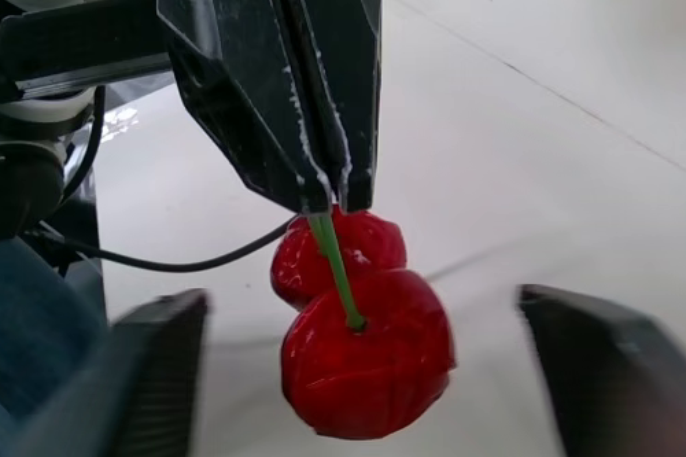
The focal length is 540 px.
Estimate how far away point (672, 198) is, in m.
0.323
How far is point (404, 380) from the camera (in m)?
0.091
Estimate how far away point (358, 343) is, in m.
0.092
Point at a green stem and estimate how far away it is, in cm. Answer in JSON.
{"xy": [354, 314], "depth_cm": 9.2}
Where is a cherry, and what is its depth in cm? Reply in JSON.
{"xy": [364, 383], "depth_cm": 9.0}
